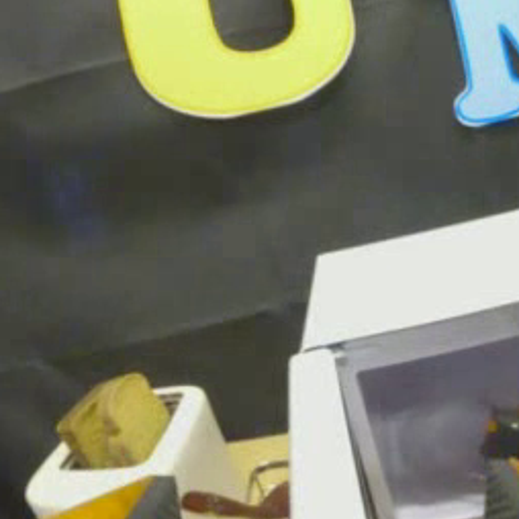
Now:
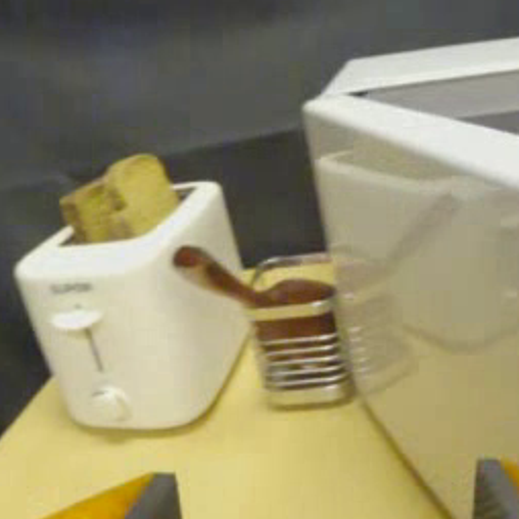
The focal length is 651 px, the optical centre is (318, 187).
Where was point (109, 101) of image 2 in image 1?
[80, 287]
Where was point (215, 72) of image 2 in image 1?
[184, 255]
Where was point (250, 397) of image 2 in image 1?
out of view
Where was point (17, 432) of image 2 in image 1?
out of view
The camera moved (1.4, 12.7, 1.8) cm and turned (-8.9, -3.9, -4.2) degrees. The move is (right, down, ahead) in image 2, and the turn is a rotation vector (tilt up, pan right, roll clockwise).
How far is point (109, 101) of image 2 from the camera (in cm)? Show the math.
Match in image 1: (80, 287)
Lens distortion: too large to triangulate
Depth ≈ 80.3 cm
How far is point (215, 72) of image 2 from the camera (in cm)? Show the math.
Match in image 1: (184, 255)
Lens distortion: too large to triangulate
Depth ≈ 80.8 cm
